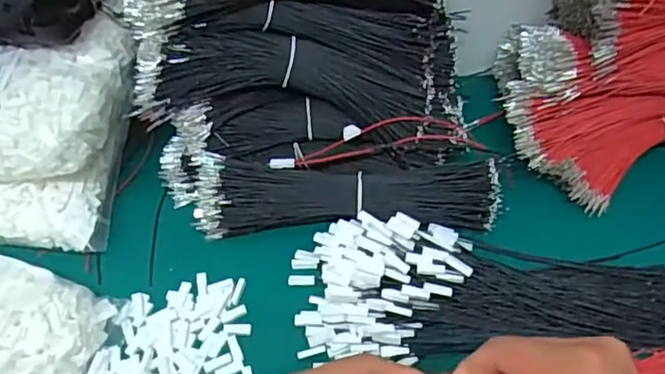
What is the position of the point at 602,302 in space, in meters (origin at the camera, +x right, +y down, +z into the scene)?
(0.187, 0.080, 0.420)

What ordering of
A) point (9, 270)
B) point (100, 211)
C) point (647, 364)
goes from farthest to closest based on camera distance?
point (100, 211)
point (9, 270)
point (647, 364)

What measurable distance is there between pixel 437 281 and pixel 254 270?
0.139 m

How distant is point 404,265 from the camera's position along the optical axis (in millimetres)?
430

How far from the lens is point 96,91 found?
0.473 meters

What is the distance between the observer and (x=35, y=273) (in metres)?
0.439

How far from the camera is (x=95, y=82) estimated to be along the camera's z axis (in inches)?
18.77

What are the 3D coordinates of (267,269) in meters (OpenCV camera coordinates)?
(-0.049, 0.063, 0.462)

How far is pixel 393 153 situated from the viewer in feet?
1.566

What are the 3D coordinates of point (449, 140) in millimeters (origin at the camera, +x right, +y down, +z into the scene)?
(94, -37, 485)

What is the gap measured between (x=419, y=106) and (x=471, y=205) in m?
0.086

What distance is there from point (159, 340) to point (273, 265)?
0.098 m

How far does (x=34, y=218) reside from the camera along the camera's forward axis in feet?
1.553

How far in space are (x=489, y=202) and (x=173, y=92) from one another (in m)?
0.258

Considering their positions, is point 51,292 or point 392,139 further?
point 392,139

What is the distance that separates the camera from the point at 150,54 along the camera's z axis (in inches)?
18.21

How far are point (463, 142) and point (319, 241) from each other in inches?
5.72

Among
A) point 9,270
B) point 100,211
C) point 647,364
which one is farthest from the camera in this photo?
point 100,211

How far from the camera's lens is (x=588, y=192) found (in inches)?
18.42

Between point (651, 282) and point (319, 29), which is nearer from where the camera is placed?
point (651, 282)

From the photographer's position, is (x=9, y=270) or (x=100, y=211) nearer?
(x=9, y=270)

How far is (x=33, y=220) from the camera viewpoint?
473mm

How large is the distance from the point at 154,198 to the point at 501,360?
337 mm
